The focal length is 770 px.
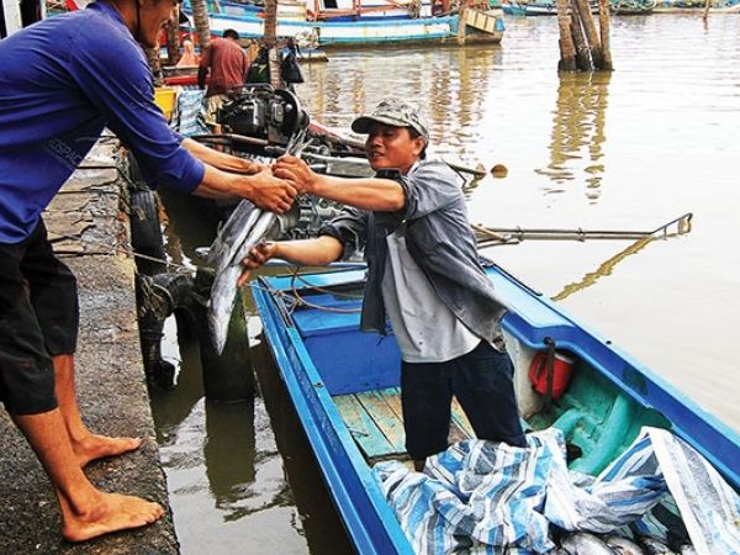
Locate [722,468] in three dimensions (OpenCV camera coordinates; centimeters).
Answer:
(155, 84, 341)

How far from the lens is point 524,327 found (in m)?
4.73

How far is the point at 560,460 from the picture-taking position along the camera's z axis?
345 cm

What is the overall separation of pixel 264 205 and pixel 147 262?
16.0 feet

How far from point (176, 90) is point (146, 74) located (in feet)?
40.5

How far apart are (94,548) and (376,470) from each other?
1.72 meters

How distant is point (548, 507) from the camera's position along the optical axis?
3194mm

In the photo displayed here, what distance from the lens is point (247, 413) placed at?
18.9ft

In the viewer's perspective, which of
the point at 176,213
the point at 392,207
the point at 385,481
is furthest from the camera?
the point at 176,213

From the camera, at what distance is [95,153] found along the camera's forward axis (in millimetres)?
7850

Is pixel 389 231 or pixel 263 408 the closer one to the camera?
pixel 389 231

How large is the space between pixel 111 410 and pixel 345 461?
1.08 metres

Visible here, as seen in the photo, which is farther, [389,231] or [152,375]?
[152,375]

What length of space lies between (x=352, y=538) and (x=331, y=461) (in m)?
0.47

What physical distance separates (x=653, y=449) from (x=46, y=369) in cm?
235

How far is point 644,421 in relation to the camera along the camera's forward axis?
4.04 meters

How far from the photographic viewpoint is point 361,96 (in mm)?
20925

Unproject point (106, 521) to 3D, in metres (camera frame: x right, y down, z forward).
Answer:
(-0.85, 0.79, 2.45)

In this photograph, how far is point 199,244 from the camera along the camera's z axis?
391 inches

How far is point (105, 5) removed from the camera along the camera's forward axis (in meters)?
2.24

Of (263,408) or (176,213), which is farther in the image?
(176,213)

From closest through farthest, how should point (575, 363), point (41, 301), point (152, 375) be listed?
point (41, 301) < point (575, 363) < point (152, 375)

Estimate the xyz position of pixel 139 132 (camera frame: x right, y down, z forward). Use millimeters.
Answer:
(-666, -420, 2197)
